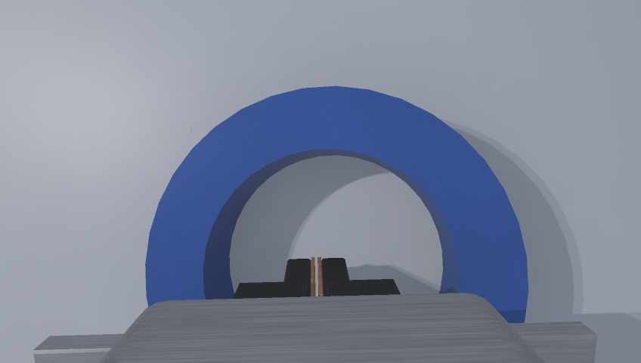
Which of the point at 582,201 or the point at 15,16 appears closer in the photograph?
the point at 582,201

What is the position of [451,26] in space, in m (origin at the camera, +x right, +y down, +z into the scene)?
(0.045, -0.054, 0.138)

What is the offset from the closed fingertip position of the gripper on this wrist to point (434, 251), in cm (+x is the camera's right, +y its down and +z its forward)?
(4.1, -0.9, 1.1)

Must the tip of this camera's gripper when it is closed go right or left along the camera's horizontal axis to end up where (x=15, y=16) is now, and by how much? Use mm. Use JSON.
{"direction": "left", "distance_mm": 119}

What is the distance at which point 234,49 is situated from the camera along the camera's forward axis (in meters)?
0.15

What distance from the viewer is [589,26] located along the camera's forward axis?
13.3cm

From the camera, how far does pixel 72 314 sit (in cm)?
15.1

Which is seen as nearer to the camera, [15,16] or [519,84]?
[519,84]

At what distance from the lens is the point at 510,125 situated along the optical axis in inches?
5.31

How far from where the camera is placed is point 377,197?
13.9 centimetres

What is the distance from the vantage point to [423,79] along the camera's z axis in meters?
0.14

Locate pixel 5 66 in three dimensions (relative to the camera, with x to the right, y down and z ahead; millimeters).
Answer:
(-124, -45, 156)

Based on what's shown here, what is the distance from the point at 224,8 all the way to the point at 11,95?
9.1 centimetres

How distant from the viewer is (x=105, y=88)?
151mm

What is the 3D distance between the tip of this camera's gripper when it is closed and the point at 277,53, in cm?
8.3

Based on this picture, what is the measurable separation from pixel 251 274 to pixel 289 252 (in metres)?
0.02

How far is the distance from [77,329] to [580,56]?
205 millimetres

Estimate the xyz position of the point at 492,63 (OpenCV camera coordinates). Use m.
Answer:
(0.059, -0.040, 0.136)

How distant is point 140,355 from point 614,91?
15.4 centimetres

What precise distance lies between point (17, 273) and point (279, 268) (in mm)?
104

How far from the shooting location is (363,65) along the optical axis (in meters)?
0.14

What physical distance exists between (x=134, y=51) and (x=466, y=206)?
131 mm

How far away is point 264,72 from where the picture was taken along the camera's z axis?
145 mm
